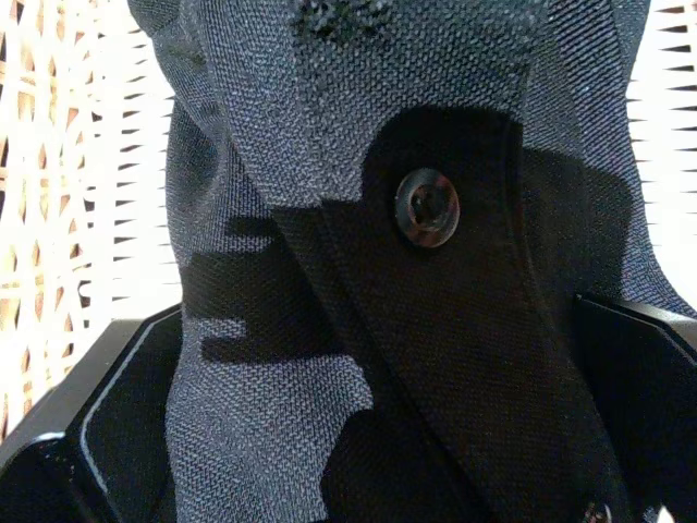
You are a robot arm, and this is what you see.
- How far is the point at x=132, y=420 away from the point at x=202, y=250? Measure in metres. Format: JSON
- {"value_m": 0.033}
- depth from camera for the point at x=132, y=420
Measure in metres. Format: JSON
- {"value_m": 0.075}
- Estimate the true distance between the point at x=462, y=49 and the point at x=624, y=348. Measure in metres. Format: JSON
- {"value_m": 0.069}
- For this image, determine the depth of the point at x=462, y=49. Measure in metres. Format: JSON
- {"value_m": 0.064}
- What is the distance between the camera and the point at x=624, y=348? Measure in metres. Format: JSON
- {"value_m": 0.088}
- Is the distance from the camera to the point at x=497, y=394 smaller than the distance from the camera to the point at x=592, y=328? Format: JSON
- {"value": true}
